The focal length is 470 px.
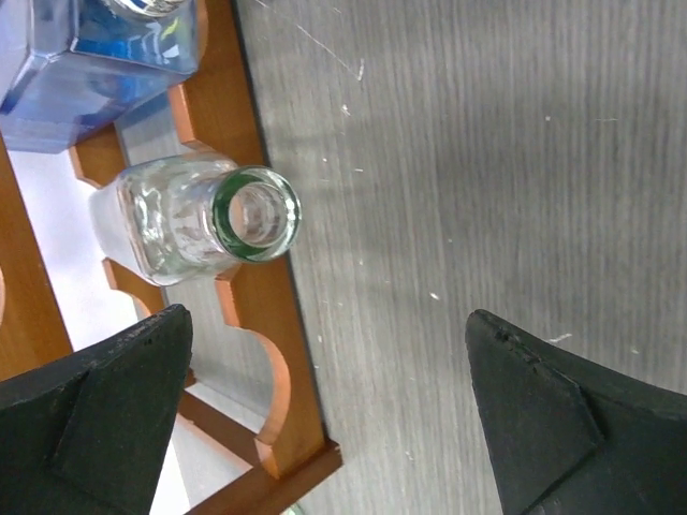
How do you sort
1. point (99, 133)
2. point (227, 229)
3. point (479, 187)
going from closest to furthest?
1. point (227, 229)
2. point (479, 187)
3. point (99, 133)

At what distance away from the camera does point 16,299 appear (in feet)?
0.559

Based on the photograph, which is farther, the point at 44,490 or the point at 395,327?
the point at 395,327

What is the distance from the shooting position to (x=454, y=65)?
15.6 cm

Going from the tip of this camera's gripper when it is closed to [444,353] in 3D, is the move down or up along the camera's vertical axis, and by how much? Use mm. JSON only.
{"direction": "down", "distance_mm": 22}

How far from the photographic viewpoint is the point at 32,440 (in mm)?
70

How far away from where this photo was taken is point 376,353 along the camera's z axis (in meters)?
0.229

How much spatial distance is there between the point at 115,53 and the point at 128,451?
0.154m

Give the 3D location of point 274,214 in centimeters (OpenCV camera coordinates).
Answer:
(-2.1, -1.3, 14.1)

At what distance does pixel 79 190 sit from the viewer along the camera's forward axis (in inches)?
18.16

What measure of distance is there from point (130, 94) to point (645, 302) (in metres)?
0.237

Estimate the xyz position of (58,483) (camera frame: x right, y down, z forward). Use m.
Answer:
(-0.049, 0.039, 0.077)

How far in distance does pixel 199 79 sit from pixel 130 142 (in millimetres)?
191

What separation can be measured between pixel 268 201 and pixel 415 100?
0.232 feet

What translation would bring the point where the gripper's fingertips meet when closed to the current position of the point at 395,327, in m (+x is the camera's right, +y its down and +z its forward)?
(0.029, 0.013, 0.064)

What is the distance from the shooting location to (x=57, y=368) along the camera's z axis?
9.2cm

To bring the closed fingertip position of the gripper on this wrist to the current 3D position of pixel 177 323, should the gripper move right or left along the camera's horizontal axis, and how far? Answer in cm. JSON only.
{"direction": "left", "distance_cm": 4.3}

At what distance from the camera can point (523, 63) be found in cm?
14.0

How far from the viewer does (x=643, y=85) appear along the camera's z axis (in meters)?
0.120

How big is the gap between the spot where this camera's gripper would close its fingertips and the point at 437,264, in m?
0.058

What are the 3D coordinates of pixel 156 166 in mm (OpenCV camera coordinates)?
(-75, -36, 183)

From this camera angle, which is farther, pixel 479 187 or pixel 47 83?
pixel 47 83

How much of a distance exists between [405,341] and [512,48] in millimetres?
126

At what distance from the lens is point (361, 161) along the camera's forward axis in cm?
19.9

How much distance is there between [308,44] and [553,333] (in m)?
0.153

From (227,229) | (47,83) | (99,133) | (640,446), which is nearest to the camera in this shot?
(640,446)

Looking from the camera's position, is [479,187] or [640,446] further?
[479,187]
